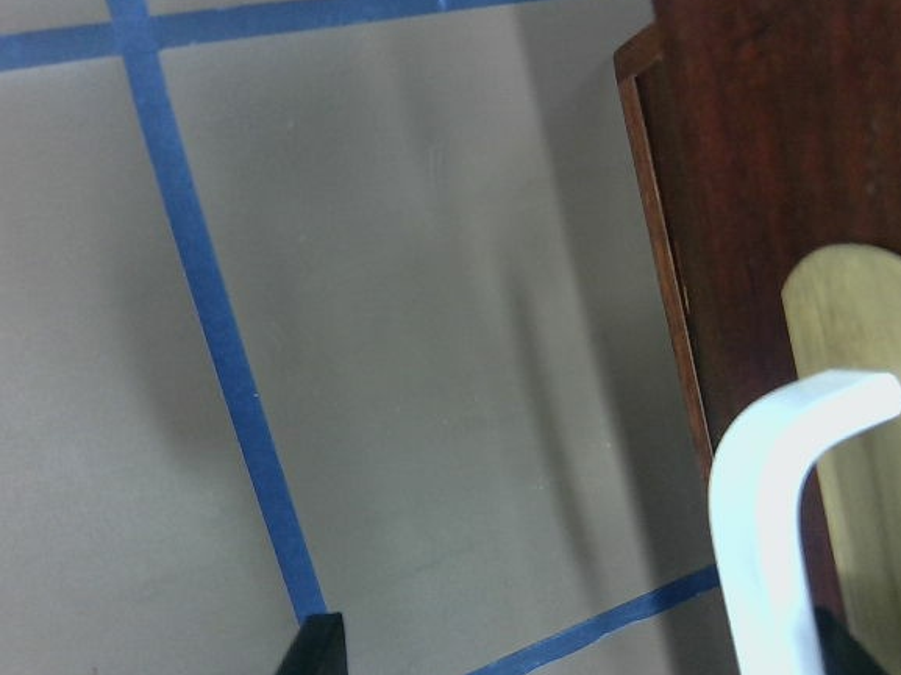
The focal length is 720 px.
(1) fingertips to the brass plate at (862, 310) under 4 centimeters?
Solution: No.
